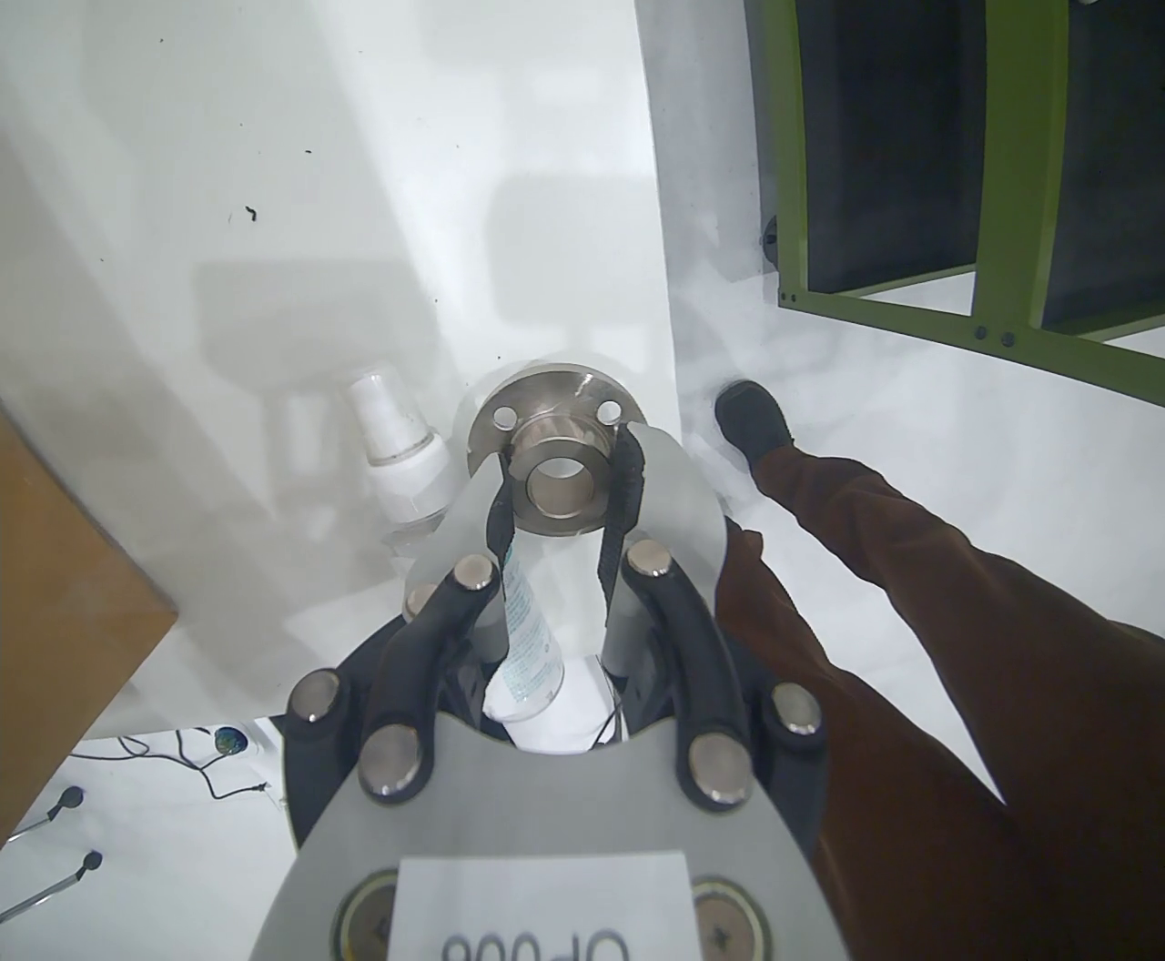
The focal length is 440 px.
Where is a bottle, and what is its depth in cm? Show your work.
Pixel: (410, 465)
Endpoints: (368, 466), (445, 445)
Apparent size = sqrt((445 - 368)^2 + (466 - 445)^2) = 80 px
Physical size: about 2.5 cm
Depth = focal length * physical size / apparent size = 440 * 2.5 / 80 = 13.8 cm
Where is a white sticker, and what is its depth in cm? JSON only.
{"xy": [621, 905], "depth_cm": 4.4}
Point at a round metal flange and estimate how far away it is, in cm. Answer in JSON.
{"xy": [552, 419], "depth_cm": 12.6}
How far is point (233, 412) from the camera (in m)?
0.15
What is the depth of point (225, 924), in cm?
154.3
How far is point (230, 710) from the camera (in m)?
0.21
